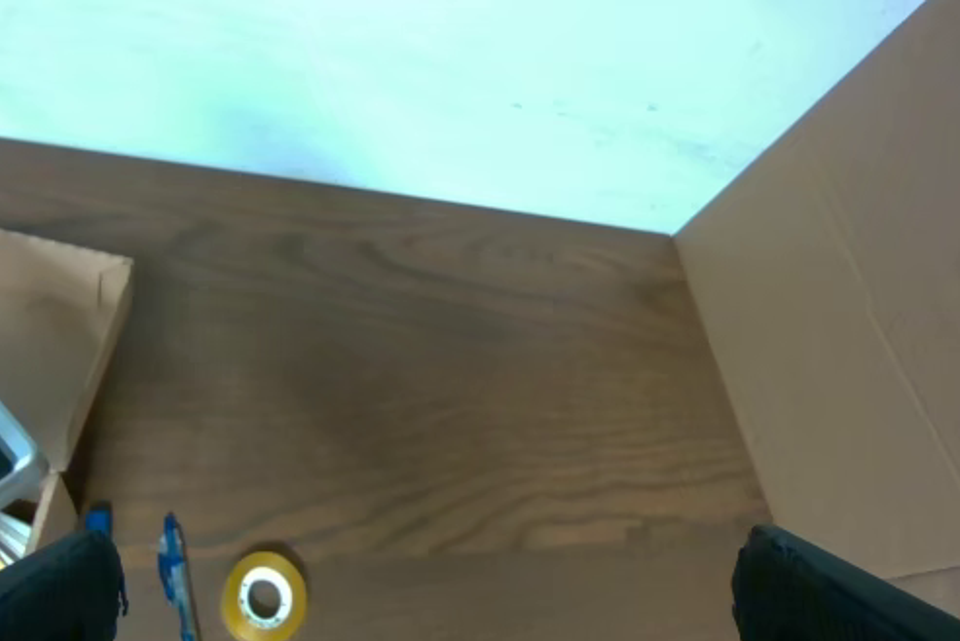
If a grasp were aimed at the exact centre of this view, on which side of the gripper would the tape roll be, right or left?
left
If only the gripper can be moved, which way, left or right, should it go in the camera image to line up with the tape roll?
left
